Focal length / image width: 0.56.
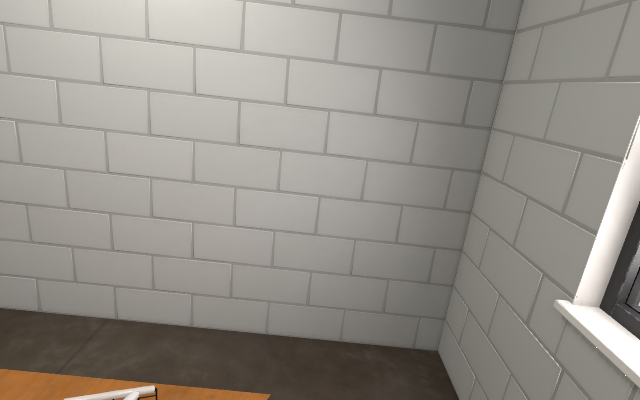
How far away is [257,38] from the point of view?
1.75 meters

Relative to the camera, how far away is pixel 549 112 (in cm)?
141.0

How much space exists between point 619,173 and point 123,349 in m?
2.30

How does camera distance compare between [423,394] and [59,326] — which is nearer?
[423,394]

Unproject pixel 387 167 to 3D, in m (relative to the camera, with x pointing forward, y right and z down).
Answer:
(1.921, 0.352, -0.170)

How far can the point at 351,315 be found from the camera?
218.2cm

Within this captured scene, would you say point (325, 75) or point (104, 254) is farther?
point (104, 254)

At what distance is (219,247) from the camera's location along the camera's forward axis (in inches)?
81.09

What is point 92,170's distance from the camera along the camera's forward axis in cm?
193.8

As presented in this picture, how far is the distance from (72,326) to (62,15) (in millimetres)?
1645

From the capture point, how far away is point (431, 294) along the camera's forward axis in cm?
213.7

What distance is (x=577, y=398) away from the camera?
44.17 inches

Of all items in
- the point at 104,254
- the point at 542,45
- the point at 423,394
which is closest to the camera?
the point at 542,45

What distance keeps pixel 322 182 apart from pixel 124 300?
1365 millimetres

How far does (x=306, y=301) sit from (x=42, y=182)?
1.57 m

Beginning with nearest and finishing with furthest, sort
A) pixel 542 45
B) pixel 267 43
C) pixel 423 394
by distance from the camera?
pixel 542 45, pixel 267 43, pixel 423 394

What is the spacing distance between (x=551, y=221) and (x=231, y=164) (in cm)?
145.1

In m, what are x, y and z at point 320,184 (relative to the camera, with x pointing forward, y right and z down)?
(1.950, 0.003, -0.082)

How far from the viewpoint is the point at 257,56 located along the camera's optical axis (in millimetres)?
1768

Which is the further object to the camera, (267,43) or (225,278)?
(225,278)

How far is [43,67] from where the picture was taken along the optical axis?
70.47 inches

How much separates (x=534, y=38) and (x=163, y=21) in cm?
166.0

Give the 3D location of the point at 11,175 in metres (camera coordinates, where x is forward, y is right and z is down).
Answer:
(1.948, -1.632, -0.130)
